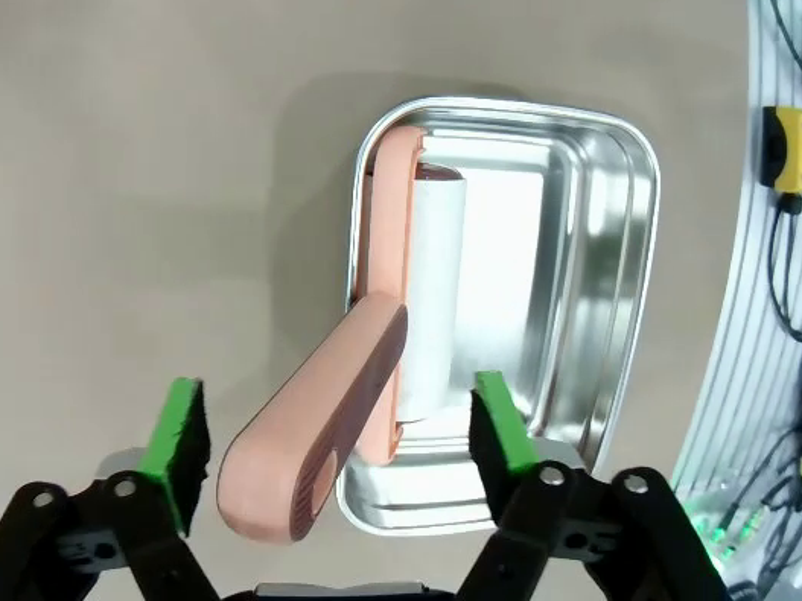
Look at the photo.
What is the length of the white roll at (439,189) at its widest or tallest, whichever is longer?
10.1 centimeters.
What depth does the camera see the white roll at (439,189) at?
19.5 centimeters.
